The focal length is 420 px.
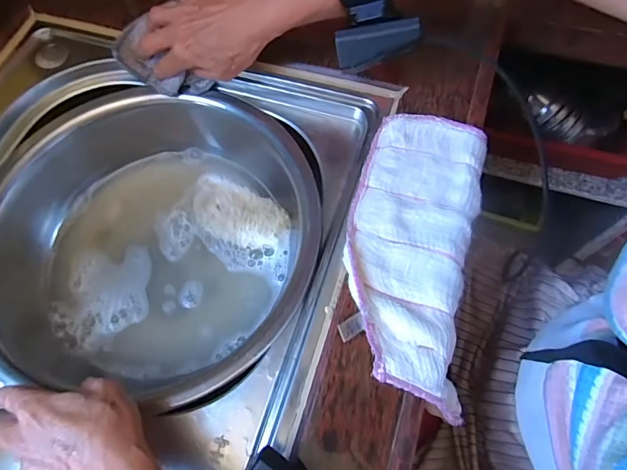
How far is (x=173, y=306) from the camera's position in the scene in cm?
42.6

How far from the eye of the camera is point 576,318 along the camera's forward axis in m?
0.395

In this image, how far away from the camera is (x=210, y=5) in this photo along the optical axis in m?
0.372

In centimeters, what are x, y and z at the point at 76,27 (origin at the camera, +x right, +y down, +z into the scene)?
(-26.1, -22.9, 46.7)

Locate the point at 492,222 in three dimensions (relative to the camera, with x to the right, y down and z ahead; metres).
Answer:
(0.439, -0.030, 1.043)

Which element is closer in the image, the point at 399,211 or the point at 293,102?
the point at 399,211

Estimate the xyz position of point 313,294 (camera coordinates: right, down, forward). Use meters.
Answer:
(0.000, 0.048, 0.340)

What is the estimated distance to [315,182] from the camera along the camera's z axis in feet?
1.289

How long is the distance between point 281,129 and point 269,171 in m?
0.069

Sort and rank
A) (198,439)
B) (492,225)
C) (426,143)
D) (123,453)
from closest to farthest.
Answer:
(123,453), (198,439), (426,143), (492,225)

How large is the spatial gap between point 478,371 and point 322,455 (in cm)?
29.1

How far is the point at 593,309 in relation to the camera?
0.388 meters

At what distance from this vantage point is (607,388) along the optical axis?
308 millimetres

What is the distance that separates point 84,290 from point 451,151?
38.7cm

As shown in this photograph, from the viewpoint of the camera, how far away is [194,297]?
1.404ft

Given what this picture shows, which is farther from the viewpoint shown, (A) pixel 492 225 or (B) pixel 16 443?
(A) pixel 492 225

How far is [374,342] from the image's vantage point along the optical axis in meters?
0.292

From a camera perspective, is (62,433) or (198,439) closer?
(62,433)

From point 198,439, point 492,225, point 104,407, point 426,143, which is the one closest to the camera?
point 104,407

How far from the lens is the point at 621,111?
714 mm

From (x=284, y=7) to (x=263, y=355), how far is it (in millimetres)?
281

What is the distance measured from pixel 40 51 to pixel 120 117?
126mm

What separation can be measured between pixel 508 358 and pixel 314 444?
9.63 inches
